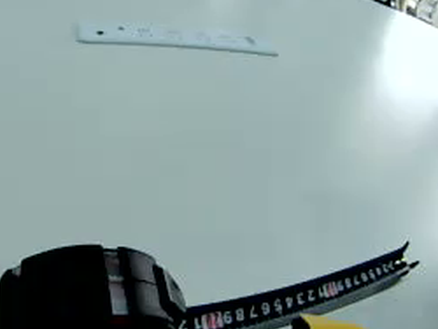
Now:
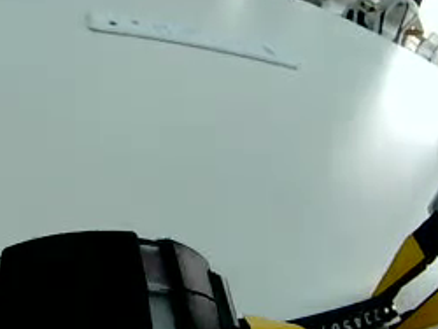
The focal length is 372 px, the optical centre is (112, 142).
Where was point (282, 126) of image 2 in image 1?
[260, 121]
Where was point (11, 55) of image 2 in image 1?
[11, 78]
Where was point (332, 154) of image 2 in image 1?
[307, 144]
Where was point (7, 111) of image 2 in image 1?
[13, 135]
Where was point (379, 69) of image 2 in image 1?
[367, 43]
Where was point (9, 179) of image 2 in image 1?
[21, 198]
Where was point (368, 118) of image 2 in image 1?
[350, 100]
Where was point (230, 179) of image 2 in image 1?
[208, 179]
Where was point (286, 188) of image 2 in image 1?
[259, 182]
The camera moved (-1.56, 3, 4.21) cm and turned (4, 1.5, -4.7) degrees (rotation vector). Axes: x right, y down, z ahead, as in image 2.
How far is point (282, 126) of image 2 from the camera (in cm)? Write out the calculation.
In image 1: (260, 121)
Lens distortion: too large to triangulate
Depth: about 31.1 cm
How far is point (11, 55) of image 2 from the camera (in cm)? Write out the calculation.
In image 1: (11, 78)
Lens distortion: too large to triangulate
Depth: about 31.1 cm
